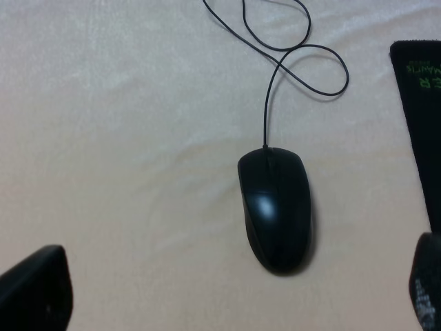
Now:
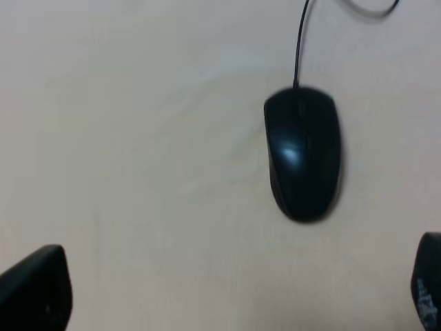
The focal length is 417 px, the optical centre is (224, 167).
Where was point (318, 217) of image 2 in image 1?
[297, 268]
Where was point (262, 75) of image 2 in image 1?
[234, 143]
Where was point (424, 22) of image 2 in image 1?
[372, 101]
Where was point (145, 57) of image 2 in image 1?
[128, 130]
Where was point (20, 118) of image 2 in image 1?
[2, 183]
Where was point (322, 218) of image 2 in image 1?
[301, 270]
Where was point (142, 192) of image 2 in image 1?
[116, 248]
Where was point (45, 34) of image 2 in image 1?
[39, 114]
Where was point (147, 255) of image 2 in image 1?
[117, 314]
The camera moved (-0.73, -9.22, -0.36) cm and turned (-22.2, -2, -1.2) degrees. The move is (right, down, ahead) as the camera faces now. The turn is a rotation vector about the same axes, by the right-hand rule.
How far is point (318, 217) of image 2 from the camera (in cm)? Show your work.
Same point in image 1: (297, 268)
Lens distortion: small
Corrected for the turn = (297, 268) rotated by (22.2, 2, 1.2) degrees = (310, 106)
Parallax in y = 106 - 217 = -111 px
Pixels from centre = 106 - 167 = -61 px
Depth = (focal length × move down - pixels from centre × move ahead) / parallax = (417 × (-9.22) - (-61) × (-0.36)) / (-111) = (-3844.74 - 21.96) / (-111) = -3866.7 / (-111) = 34.8 cm
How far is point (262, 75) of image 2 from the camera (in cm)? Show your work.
Same point in image 1: (234, 143)
Lens distortion: small
Corrected for the turn = (234, 143) rotated by (22.2, 2, 1.2) degrees = (253, -32)
Parallax in y = -32 - 75 = -107 px
Pixels from centre = -32 - 167 = -199 px
Depth = (focal length × move down - pixels from centre × move ahead) / parallax = (417 × (-9.22) - (-199) × (-0.36)) / (-107) = (-3844.74 - 71.64) / (-107) = -3916.38 / (-107) = 36.6 cm
